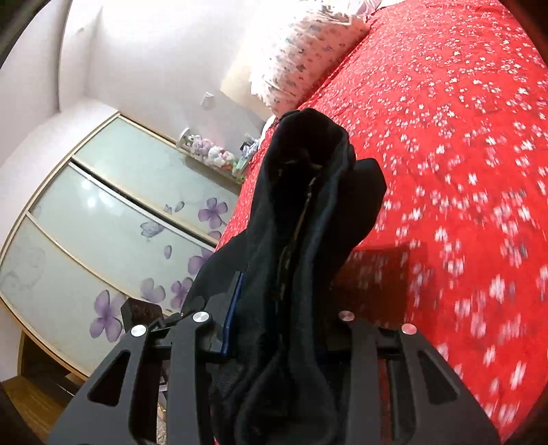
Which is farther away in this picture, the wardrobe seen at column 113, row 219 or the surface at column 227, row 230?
the wardrobe seen at column 113, row 219
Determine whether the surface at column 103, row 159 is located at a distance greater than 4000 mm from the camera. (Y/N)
N
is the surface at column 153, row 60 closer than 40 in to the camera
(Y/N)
N
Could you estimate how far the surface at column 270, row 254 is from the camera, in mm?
about 102 mm
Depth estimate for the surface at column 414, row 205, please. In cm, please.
about 15.8 cm
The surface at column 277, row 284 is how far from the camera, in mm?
about 97 mm
